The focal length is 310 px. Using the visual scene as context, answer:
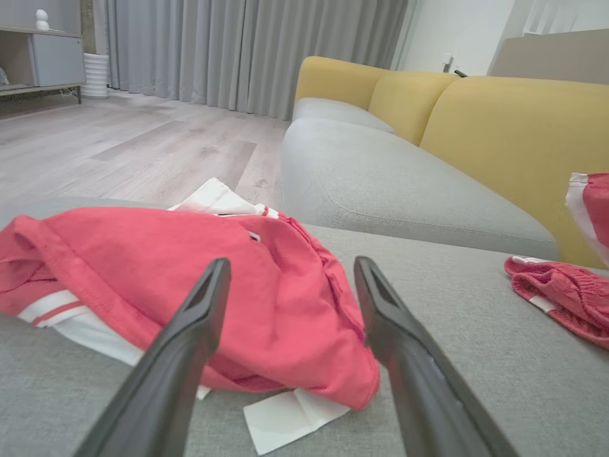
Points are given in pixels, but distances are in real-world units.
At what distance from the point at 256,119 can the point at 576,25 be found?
8.071 ft

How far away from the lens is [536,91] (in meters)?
0.95

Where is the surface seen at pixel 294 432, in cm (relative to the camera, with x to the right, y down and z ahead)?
(-0.5, 10.9, 15.9)

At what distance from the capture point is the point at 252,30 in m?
3.14

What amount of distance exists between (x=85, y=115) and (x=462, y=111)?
2343 mm

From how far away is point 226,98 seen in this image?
339.3cm

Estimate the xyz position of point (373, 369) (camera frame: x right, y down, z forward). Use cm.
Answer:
(4.1, 8.3, 18.0)

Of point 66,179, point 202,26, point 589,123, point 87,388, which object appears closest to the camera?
point 87,388

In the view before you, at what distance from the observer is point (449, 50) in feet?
6.97

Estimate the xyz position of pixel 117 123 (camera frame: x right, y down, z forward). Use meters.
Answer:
(-1.277, -0.720, 2.070)

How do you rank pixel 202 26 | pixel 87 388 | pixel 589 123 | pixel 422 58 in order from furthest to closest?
pixel 202 26 → pixel 422 58 → pixel 589 123 → pixel 87 388

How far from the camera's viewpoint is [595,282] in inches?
11.21

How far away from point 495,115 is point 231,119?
7.815 feet

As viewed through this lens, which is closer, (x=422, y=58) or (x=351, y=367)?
(x=351, y=367)

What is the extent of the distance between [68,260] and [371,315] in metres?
0.18

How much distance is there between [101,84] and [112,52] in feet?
2.59

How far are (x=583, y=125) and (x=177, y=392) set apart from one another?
1014mm

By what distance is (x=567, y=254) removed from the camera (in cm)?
71.2

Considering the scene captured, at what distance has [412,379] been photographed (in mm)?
66

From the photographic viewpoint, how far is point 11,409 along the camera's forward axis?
5.60 inches

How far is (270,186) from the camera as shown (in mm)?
1564

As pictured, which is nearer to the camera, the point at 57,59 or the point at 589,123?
the point at 589,123

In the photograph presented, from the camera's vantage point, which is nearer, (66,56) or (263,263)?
(263,263)
